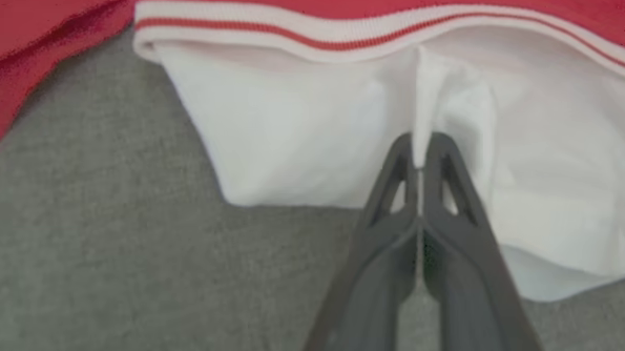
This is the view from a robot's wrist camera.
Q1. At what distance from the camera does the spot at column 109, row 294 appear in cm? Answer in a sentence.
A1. The estimated depth of the spot at column 109, row 294 from the camera is 12.7 cm.

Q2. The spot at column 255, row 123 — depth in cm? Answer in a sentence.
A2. The spot at column 255, row 123 lies at roughly 12.2 cm from the camera.

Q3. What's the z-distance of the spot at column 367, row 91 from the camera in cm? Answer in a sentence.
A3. The distance between the camera and the spot at column 367, row 91 comes out to 12.2 cm.

